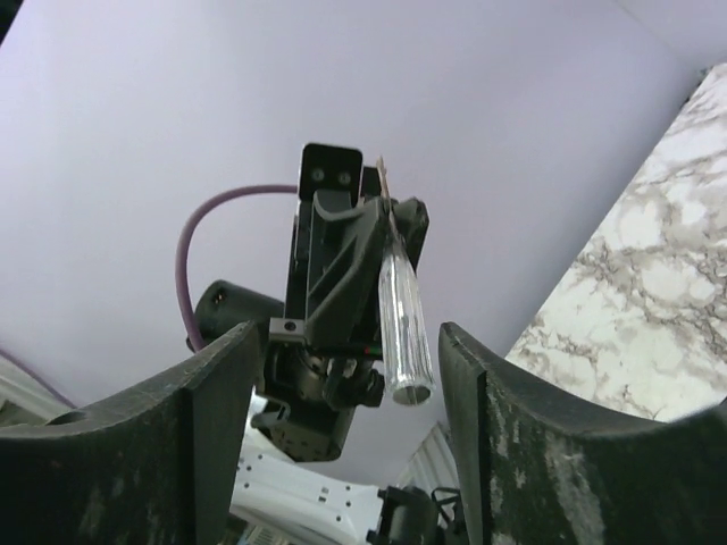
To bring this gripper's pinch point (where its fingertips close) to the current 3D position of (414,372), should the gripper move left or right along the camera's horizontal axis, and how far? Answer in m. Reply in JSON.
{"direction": "right", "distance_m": 0.018}

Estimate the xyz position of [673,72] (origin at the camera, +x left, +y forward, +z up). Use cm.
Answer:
(-51.0, 73.3, 34.0)

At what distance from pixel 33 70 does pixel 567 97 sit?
0.828 metres

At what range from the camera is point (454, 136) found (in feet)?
2.369

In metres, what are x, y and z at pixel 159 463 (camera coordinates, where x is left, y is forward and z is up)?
(0.035, 0.074, -0.032)

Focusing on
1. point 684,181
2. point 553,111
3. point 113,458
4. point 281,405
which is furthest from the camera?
point 553,111

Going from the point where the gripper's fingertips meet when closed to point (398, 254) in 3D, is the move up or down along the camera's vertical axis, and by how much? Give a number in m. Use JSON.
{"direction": "up", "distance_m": 0.027}

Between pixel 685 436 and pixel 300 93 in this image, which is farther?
pixel 300 93

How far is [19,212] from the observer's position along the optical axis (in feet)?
2.242

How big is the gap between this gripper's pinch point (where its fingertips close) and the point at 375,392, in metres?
0.169

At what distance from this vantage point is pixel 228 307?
30.3 centimetres

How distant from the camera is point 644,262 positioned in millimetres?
573

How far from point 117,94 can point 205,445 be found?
73.8 cm

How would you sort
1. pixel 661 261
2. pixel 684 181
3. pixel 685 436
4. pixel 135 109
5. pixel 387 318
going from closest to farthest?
pixel 685 436 < pixel 387 318 < pixel 661 261 < pixel 684 181 < pixel 135 109

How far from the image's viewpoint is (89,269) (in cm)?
70.7

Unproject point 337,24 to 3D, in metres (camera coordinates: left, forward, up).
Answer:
(0.045, 0.680, 0.387)

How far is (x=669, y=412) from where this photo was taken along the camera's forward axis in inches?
16.86

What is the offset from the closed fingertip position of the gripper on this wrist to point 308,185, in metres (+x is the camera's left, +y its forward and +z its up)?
(0.033, 0.149, 0.080)

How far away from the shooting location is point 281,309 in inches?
12.07

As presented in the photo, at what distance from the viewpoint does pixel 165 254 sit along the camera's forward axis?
71.4 cm

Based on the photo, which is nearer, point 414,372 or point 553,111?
point 414,372

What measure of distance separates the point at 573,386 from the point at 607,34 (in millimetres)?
571

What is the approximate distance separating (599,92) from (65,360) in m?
0.988

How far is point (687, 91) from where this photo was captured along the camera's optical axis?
0.740 meters

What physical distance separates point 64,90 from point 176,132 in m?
0.172

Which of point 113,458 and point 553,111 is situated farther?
point 553,111

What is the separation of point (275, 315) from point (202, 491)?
21.4cm
